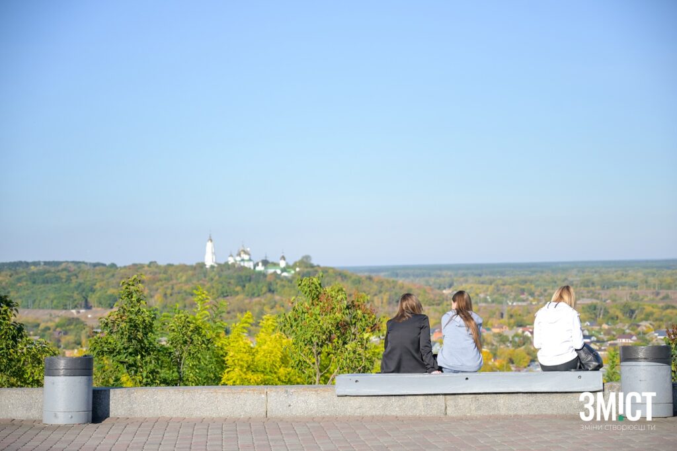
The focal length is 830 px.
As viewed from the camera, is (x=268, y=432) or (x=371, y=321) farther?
(x=371, y=321)

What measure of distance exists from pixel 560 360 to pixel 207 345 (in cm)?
1190

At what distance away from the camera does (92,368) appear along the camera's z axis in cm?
952

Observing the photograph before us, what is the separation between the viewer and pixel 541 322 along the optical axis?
9.86 m

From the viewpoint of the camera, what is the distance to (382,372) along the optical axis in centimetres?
990

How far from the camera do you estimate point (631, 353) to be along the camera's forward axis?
948 centimetres

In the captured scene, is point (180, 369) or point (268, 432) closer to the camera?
point (268, 432)

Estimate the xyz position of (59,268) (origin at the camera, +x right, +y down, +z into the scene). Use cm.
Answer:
(-2494, 382, 7438)

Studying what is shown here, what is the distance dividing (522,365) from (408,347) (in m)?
36.7

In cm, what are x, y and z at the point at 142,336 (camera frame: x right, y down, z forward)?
(-391, 221, 1656)

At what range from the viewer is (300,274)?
65.6ft

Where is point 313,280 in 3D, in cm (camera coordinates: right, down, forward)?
(-53, 114, 1738)

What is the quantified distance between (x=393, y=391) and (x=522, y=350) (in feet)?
133

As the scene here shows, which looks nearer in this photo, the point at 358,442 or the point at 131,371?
the point at 358,442

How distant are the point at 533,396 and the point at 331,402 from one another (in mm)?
2352

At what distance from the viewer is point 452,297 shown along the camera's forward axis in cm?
986

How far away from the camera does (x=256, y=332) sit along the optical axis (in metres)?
24.2

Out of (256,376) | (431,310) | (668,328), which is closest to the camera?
(668,328)

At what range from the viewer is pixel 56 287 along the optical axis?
64.6m

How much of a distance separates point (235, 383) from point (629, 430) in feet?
44.8

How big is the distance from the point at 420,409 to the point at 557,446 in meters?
2.04

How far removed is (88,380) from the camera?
30.9 feet

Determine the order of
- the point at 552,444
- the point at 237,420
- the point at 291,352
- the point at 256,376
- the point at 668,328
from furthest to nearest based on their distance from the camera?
the point at 256,376, the point at 291,352, the point at 668,328, the point at 237,420, the point at 552,444
